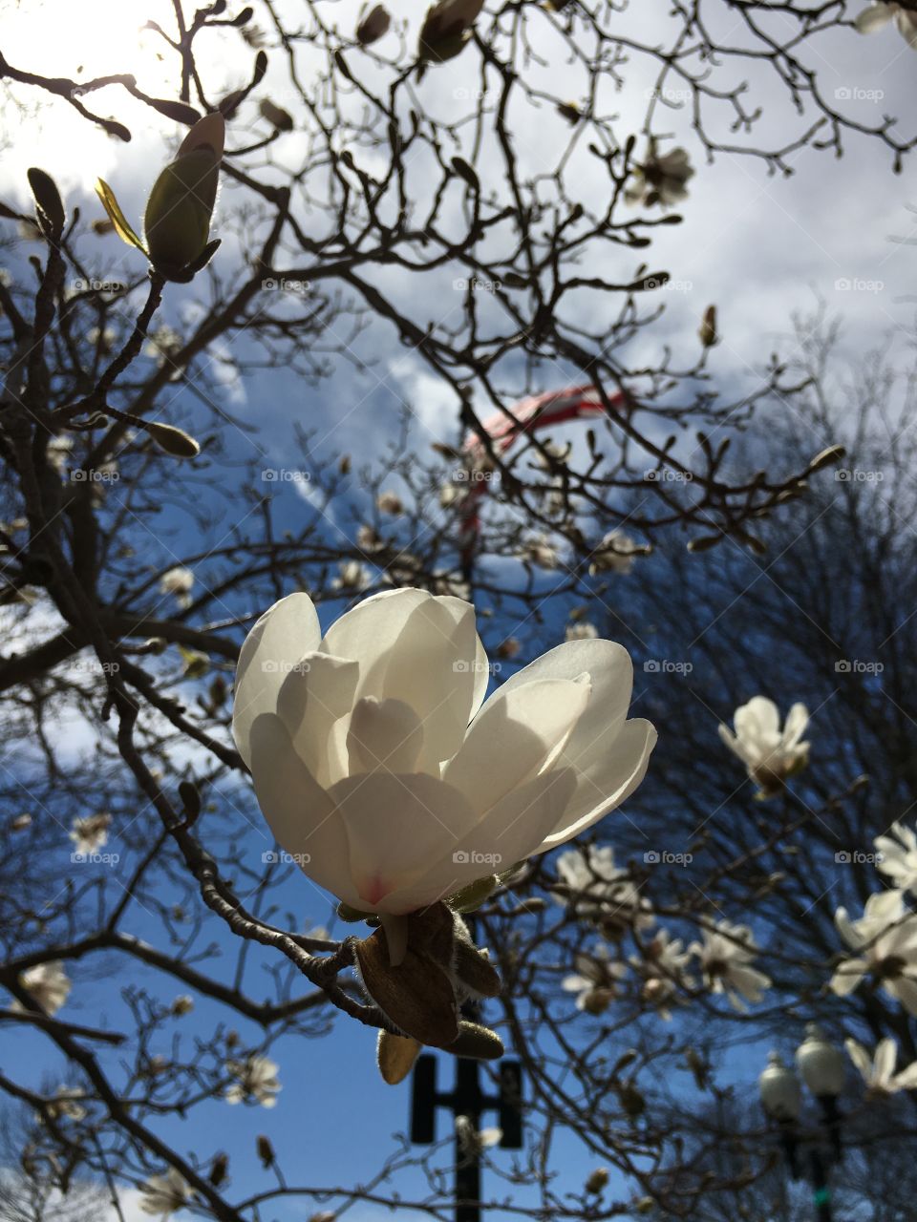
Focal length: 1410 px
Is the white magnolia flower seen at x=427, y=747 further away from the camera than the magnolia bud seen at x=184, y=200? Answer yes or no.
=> no
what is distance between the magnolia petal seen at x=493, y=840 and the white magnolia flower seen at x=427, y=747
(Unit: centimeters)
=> 3.3 centimeters
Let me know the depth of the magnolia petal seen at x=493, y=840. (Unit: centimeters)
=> 37.3 centimeters
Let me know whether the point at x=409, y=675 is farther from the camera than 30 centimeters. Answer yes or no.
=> yes
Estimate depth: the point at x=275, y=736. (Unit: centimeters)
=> 37.0 centimeters
